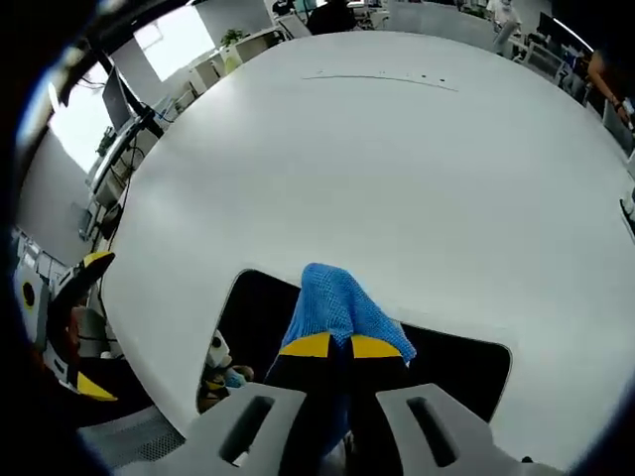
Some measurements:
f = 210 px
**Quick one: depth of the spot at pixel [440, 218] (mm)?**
Its depth is about 157 mm.

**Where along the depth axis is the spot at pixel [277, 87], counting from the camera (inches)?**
Maybe 12.5 in.

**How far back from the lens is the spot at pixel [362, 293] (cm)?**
Estimated at 12.9 cm.

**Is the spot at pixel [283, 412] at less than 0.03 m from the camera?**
no

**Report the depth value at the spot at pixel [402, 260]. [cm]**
I'd estimate 15.1 cm.

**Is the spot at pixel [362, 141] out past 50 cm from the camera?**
no

